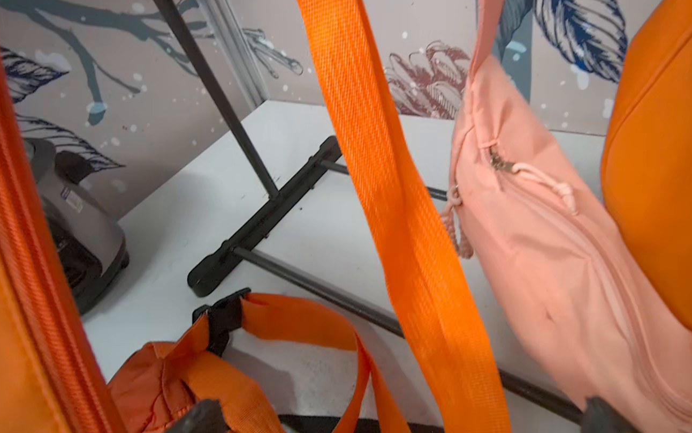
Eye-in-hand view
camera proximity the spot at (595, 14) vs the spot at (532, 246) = The spot at (532, 246)
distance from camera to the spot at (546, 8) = 0.46 meters
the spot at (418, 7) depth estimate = 0.56 meters
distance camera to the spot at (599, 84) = 0.47 meters
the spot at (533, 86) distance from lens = 0.53 meters
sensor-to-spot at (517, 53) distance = 0.52 meters
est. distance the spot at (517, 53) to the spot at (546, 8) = 0.07 meters
